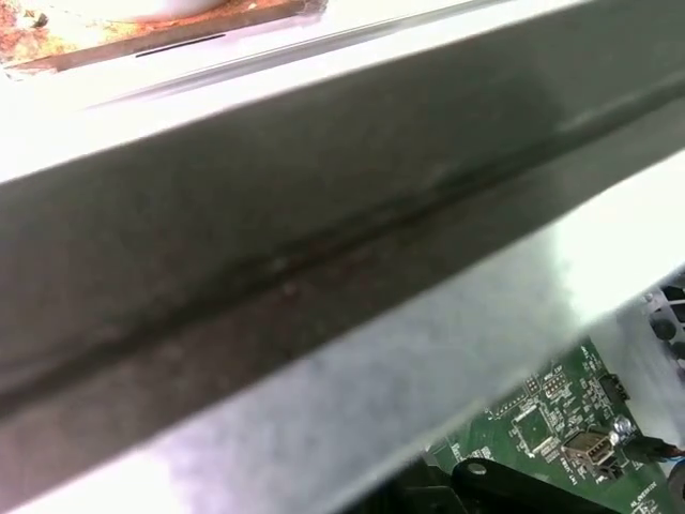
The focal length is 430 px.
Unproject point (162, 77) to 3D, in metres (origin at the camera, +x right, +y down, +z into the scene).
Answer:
(-0.083, -0.086, 0.197)

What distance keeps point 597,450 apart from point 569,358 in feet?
0.13

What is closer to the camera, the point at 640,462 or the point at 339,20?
the point at 640,462

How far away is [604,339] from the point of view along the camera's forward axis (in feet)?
0.73

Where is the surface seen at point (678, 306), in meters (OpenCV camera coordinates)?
(0.180, 0.024, 0.224)

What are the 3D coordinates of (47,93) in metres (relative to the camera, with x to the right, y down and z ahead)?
(-0.127, -0.073, 0.182)

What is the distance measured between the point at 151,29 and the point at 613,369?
282 mm

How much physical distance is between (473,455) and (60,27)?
253 mm

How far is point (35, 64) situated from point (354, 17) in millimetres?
155

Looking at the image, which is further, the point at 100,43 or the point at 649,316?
the point at 649,316

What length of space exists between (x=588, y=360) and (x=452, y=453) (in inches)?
3.26

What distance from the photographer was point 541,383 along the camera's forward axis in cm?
19.0

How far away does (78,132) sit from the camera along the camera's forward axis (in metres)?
0.18

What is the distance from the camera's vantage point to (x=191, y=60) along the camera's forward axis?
0.664 feet

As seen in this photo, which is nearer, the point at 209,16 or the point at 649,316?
the point at 209,16

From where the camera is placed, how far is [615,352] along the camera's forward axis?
8.73 inches

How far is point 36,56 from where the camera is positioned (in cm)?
17.6

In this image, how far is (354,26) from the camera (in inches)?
9.04

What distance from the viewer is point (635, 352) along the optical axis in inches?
8.84

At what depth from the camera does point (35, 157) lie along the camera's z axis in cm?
17.8

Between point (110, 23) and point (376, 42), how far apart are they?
0.428ft
